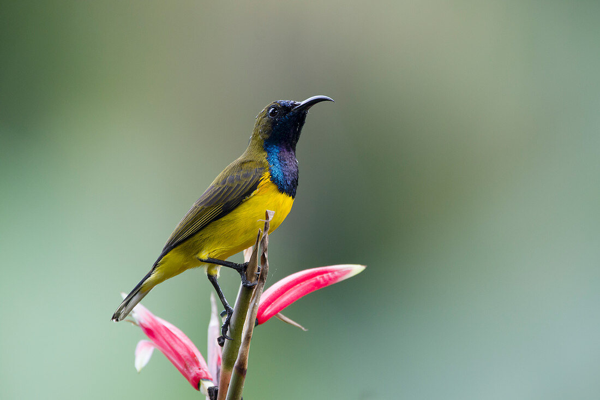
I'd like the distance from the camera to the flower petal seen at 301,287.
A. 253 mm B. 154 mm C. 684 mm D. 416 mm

A.

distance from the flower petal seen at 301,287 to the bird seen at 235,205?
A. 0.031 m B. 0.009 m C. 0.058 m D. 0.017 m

C.

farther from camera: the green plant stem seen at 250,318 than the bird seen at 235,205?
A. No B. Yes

A.

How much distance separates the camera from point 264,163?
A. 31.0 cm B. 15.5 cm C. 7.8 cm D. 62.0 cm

A.

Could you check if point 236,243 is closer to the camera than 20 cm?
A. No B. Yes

A.

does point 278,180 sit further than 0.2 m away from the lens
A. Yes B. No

A.

